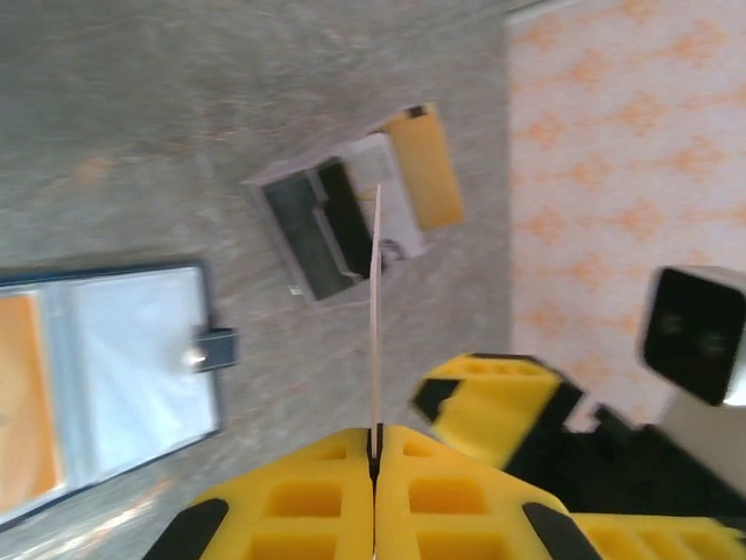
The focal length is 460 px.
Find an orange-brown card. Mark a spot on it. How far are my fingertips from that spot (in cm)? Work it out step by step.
Where the fingertips would meet: pixel (373, 450), depth ≈ 9.4 cm
Orange-brown card: pixel (29, 454), depth ≈ 19.0 cm
Forward = object depth − fingertip depth = 19.0 − 9.4 = 9.6 cm
Right of the fingertips ≈ -14.3 cm
Down from the fingertips ≈ 3.8 cm
Straight-line distance = √(forward² + right² + down²) = √(9.6² + (-14.3)² + 3.8²) = 17.6 cm
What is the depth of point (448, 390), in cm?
18.5
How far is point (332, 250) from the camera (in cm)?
30.5
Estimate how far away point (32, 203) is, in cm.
19.8
